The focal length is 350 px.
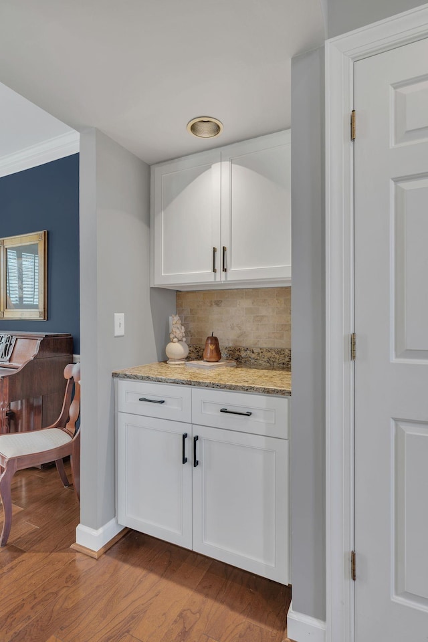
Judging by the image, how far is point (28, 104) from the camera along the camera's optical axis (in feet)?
7.90

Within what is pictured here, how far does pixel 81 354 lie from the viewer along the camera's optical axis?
184cm

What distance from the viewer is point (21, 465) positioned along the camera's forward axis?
6.47 feet

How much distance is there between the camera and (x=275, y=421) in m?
1.47

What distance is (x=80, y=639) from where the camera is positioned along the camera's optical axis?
132 cm

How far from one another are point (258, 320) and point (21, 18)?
1678mm

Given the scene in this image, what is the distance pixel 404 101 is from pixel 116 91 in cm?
115

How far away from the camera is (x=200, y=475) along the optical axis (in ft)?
5.44

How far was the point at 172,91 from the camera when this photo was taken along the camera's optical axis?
5.03ft

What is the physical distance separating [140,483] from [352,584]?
41.8 inches

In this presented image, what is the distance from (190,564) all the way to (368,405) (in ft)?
4.09

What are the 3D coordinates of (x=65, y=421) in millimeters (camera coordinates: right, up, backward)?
(-1100, -747, -2613)

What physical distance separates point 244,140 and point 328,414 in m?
1.47

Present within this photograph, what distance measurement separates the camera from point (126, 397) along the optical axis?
1881 mm

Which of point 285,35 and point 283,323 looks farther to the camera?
point 283,323

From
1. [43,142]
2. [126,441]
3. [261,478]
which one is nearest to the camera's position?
[261,478]

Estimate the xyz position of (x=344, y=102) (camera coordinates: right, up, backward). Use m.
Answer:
(0.45, 0.74, -1.20)

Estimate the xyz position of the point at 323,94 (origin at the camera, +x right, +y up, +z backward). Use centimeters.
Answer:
(39, 81, -126)

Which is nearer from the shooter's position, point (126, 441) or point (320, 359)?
point (320, 359)

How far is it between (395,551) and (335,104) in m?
1.51

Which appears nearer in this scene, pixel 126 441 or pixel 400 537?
pixel 400 537

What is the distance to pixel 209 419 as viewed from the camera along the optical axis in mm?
1638

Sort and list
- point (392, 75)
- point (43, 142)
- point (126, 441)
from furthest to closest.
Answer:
1. point (43, 142)
2. point (126, 441)
3. point (392, 75)
